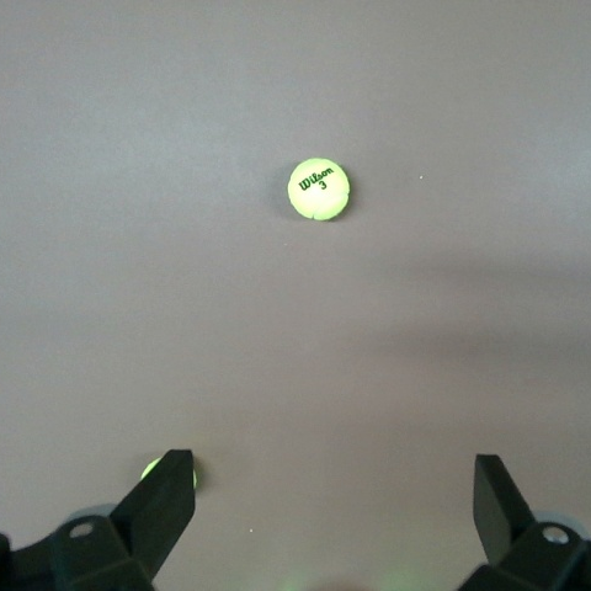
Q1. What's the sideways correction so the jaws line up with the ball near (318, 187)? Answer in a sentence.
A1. Taken left-right from the claw, the ball near (318, 187) is located 40 millimeters left.

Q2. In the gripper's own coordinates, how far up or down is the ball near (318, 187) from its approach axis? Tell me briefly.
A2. Go 153 millimeters up.

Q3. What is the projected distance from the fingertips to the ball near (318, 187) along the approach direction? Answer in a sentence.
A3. The remaining forward travel before the fingers are even with the ball near (318, 187) is 365 millimeters.

